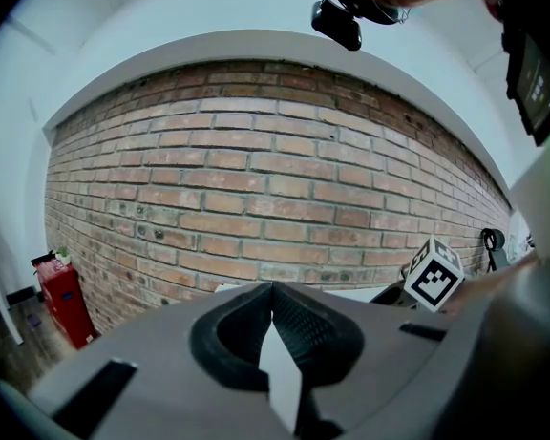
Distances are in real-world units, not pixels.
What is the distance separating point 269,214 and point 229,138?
0.769 ft

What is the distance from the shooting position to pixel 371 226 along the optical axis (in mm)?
382

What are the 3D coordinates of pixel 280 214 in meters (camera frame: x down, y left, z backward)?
(-0.015, -0.014, -0.368)

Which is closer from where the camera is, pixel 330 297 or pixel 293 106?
pixel 330 297

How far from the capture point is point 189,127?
33.9 cm

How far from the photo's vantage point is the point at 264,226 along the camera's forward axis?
14.50 inches

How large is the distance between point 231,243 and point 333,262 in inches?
11.23

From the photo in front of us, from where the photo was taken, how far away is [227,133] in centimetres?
34.6

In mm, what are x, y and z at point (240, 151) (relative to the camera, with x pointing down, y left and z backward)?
(-184, 93, -354)

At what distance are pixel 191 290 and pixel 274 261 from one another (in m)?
0.27

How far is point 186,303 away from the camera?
69 mm

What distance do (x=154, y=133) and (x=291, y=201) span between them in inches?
19.31

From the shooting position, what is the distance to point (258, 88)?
13.29 inches

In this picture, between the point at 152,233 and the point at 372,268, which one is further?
the point at 372,268

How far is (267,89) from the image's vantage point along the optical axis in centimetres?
33.9

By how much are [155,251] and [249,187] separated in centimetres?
35.2

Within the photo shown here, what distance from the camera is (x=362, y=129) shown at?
0.36 meters

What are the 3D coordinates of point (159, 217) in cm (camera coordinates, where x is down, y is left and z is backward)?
(-0.6, 33.6, -35.4)

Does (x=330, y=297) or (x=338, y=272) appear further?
(x=338, y=272)

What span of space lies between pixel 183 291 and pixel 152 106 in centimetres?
63.9

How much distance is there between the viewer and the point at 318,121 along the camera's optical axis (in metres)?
0.35
